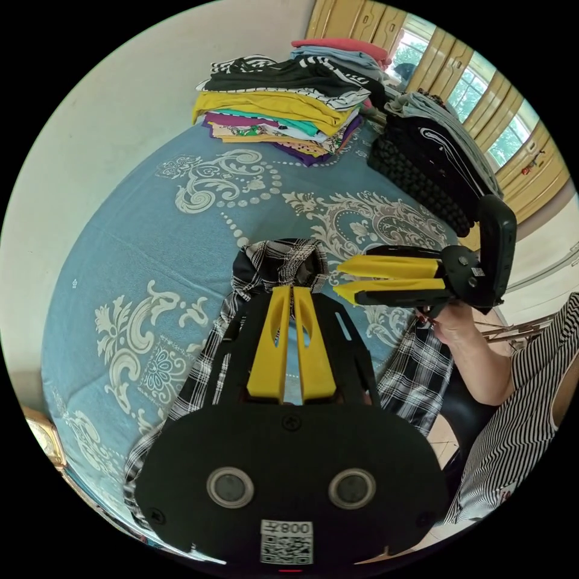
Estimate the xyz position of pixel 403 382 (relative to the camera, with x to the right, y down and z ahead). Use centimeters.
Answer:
(23.9, 18.9, 28.9)

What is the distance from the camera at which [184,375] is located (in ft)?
0.842

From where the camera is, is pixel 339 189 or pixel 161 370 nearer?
pixel 161 370

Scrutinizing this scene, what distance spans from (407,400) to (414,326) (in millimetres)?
172

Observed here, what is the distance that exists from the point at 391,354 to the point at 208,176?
64.0 cm

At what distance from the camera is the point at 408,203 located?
445mm

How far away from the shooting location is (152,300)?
0.278 meters

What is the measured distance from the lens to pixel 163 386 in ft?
0.799

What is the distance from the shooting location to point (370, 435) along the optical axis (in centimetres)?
4.1

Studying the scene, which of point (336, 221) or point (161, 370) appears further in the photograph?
point (336, 221)

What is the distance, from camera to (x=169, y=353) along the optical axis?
262 millimetres

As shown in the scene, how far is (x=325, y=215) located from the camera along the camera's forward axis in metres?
0.371

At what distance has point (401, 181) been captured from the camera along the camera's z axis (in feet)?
1.425

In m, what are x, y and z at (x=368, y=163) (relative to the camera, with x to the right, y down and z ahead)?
(0.272, -0.470, 0.461)

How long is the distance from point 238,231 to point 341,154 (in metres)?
0.473

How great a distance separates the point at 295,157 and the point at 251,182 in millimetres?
185

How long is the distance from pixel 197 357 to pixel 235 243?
0.235 meters

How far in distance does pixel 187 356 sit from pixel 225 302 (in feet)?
0.414

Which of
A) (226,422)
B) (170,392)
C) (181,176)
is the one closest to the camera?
(226,422)

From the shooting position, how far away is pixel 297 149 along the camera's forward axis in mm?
401

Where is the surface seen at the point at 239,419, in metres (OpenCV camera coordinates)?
(-0.018, 0.043, 0.047)

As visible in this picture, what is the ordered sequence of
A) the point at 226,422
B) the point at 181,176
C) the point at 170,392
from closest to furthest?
the point at 226,422 < the point at 170,392 < the point at 181,176

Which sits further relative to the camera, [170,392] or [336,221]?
[336,221]
